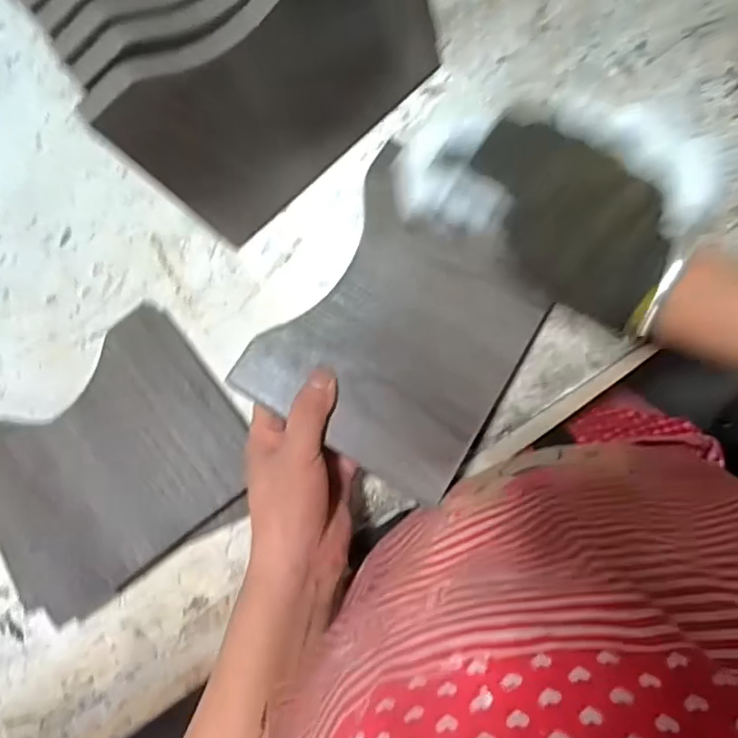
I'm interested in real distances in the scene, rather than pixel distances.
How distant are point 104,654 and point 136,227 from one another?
1.067 feet

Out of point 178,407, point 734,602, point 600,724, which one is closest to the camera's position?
point 600,724

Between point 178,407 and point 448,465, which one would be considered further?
point 178,407

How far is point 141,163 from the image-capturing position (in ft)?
1.030

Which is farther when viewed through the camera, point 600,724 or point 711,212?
point 711,212

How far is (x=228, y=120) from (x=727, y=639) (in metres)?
0.329

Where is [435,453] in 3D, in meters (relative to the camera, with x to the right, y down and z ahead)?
(0.039, 0.051, 0.345)

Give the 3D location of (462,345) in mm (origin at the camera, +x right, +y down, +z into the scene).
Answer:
(57, -14, 358)

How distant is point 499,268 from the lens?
358 mm

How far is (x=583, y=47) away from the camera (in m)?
0.395

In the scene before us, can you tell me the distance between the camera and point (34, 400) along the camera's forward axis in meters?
0.444

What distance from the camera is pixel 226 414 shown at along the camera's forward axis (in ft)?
1.284

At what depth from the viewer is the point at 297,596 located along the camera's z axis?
30.3 cm

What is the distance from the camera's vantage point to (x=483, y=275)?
359mm

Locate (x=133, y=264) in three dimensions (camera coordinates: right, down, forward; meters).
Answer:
(-0.177, -0.078, 0.432)

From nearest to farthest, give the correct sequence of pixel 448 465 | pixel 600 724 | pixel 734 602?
pixel 600 724
pixel 734 602
pixel 448 465

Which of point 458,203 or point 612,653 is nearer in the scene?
point 612,653

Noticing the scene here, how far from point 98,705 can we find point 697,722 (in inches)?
17.66

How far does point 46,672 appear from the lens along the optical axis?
44.1 centimetres

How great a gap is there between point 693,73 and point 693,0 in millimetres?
45

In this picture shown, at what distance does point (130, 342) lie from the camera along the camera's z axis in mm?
392

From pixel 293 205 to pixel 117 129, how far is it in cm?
14.5

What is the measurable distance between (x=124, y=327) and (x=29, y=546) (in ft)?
0.581
